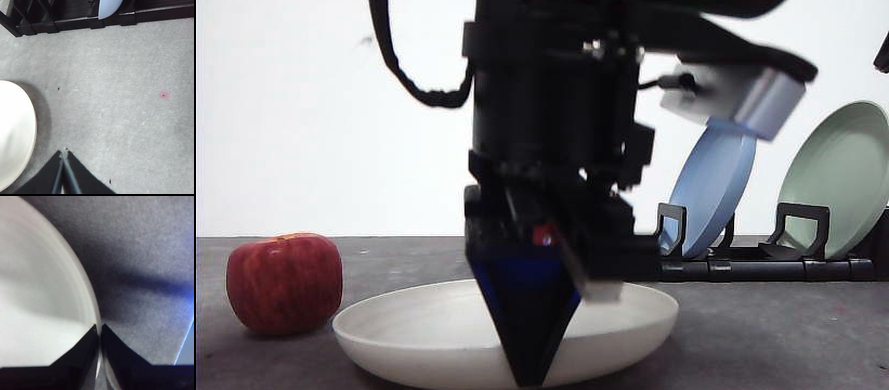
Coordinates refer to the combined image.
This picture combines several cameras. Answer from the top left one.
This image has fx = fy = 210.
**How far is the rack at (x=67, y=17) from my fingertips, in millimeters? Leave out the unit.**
312

